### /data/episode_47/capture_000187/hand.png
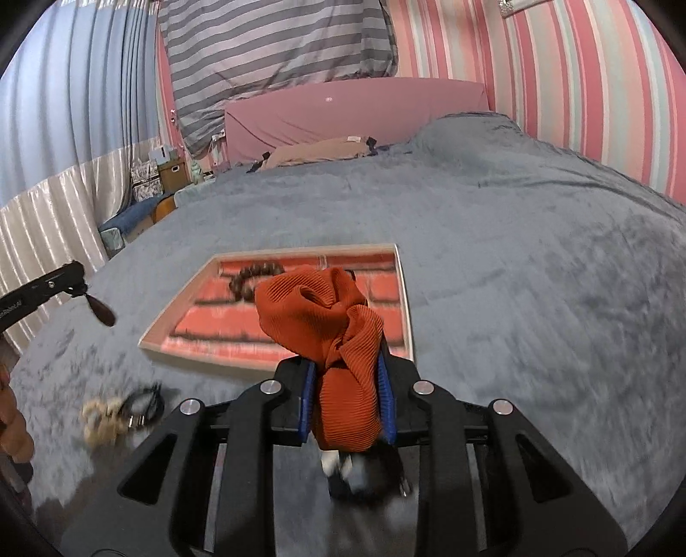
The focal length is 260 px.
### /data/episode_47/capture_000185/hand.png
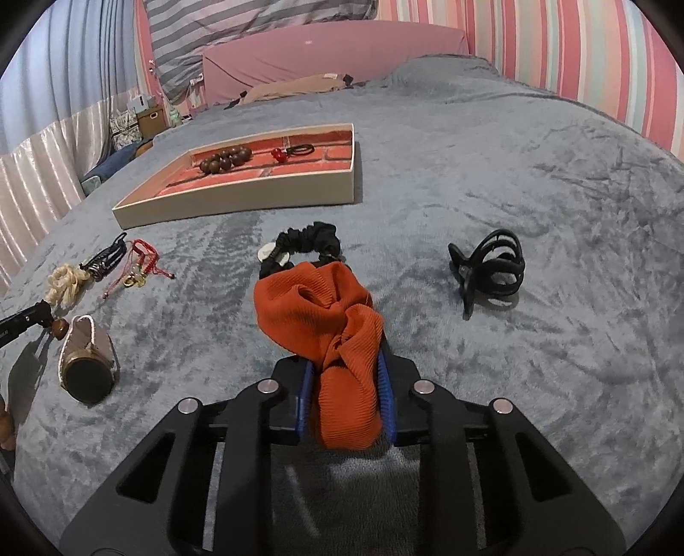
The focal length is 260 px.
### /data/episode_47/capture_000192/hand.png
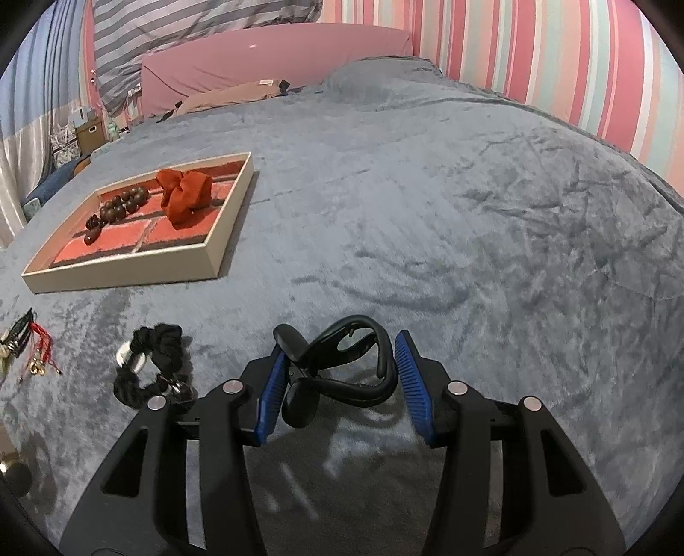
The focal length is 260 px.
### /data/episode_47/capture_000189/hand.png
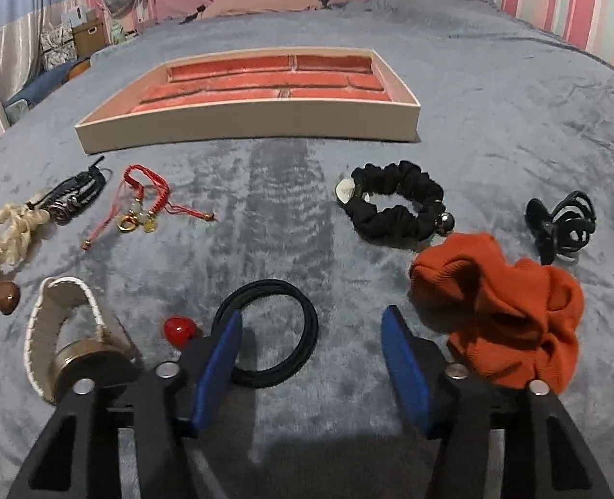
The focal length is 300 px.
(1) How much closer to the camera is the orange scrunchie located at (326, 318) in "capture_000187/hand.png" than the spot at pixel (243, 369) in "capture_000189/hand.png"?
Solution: 0.022 meters
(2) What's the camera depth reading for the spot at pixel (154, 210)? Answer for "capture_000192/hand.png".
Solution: 0.294 meters
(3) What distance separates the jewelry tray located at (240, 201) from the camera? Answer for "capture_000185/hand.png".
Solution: 0.252 meters
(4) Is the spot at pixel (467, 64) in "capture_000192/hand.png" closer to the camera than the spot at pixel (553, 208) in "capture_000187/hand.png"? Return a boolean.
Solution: False
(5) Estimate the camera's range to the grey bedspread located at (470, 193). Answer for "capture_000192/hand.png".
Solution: 0.267 meters
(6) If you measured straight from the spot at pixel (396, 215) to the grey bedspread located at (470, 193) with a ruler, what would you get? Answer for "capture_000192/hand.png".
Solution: 0.098 meters
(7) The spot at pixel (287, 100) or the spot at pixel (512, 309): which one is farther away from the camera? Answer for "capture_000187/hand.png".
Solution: The spot at pixel (287, 100)
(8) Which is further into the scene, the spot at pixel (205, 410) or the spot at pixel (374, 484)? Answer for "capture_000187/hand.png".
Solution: The spot at pixel (374, 484)
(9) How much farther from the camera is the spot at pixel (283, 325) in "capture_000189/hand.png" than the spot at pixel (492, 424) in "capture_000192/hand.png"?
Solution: 0.073 meters
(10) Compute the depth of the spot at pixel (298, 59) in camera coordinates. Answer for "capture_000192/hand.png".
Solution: 1.333 meters
